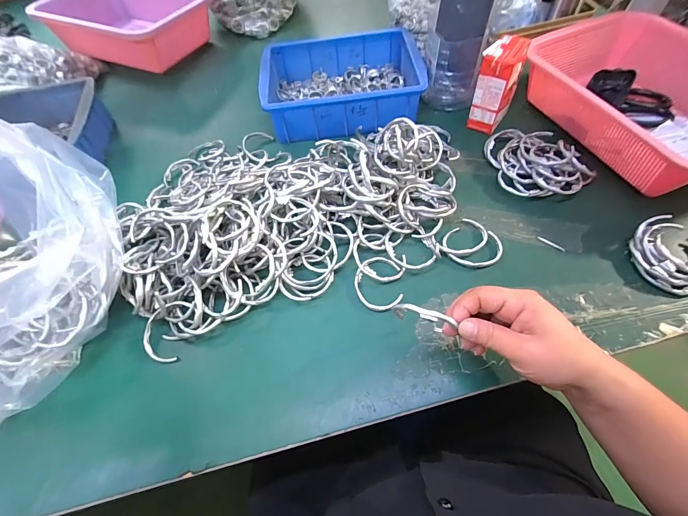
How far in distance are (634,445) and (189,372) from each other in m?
0.397

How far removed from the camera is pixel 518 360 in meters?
0.260

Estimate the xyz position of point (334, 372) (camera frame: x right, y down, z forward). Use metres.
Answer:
(-0.010, 0.117, 0.341)

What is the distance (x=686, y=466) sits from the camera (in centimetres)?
23.8

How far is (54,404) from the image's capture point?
1.132 ft

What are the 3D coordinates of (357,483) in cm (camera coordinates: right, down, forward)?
(1.5, 24.5, 36.3)

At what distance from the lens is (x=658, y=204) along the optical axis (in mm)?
411

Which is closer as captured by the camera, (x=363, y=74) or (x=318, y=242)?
(x=318, y=242)

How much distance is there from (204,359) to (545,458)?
43.3 cm

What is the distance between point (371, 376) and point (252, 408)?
12.2 cm

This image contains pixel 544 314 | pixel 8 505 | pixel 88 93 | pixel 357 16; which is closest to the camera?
pixel 544 314

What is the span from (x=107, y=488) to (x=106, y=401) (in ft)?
0.262

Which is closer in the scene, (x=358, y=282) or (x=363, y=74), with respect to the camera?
(x=358, y=282)

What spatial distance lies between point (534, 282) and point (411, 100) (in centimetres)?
30.0

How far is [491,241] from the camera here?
1.326 feet

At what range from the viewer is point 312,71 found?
23.23 inches

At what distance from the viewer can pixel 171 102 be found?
62.8 cm

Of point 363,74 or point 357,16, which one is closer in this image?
point 363,74

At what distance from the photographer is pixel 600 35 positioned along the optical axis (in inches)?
19.63

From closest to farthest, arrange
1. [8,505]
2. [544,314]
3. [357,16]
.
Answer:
[544,314] → [8,505] → [357,16]

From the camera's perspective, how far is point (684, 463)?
0.783 ft

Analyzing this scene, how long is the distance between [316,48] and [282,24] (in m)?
0.228

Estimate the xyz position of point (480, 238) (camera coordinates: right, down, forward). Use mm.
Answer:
(167, -24, 410)
